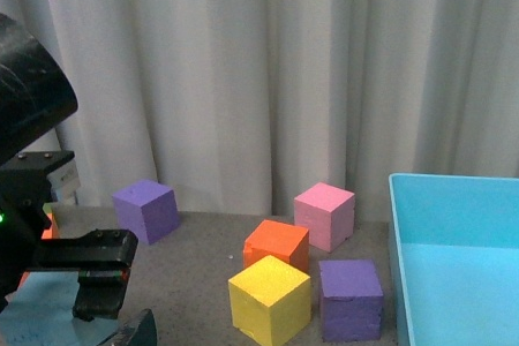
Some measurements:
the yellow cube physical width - 9.2 centimeters
